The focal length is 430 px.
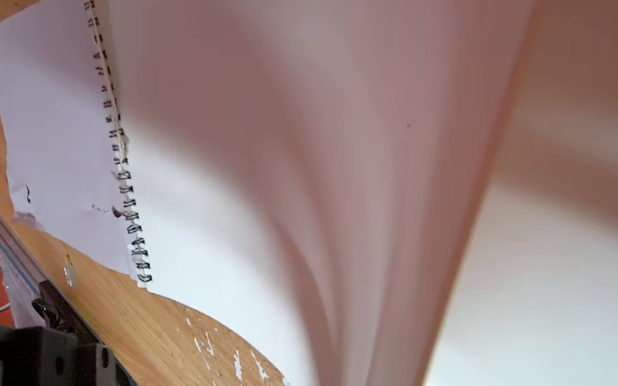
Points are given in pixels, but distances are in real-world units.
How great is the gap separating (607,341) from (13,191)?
0.57 m

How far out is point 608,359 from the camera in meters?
0.13

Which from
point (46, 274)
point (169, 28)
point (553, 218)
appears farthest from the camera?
point (46, 274)

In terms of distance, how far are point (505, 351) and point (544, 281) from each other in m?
0.03

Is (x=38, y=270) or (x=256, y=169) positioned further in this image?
(x=38, y=270)

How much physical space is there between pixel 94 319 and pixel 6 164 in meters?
0.21

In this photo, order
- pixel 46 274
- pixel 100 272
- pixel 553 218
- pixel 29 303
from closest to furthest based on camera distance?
1. pixel 553 218
2. pixel 100 272
3. pixel 46 274
4. pixel 29 303

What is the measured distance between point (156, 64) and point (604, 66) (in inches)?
8.00

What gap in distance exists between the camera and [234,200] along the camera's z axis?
22.3cm

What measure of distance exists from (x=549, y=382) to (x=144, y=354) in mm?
309

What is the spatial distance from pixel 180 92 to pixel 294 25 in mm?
86

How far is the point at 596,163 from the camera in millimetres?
124

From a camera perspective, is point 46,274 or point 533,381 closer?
point 533,381

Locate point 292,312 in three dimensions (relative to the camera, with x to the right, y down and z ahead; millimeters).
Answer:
(-9, 57, 212)

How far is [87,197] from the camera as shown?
1.124ft

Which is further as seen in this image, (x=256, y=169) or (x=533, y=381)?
(x=256, y=169)

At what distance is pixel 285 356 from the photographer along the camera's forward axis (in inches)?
8.83

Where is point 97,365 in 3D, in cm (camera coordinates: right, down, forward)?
(-7.2, 5.5, 13.6)

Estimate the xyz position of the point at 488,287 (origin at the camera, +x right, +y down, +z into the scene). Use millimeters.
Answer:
(59, 30, 148)

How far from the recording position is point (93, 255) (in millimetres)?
365

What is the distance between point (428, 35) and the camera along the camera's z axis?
0.14 meters

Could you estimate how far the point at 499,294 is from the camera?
14.6 cm

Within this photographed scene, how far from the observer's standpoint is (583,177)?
0.13 m
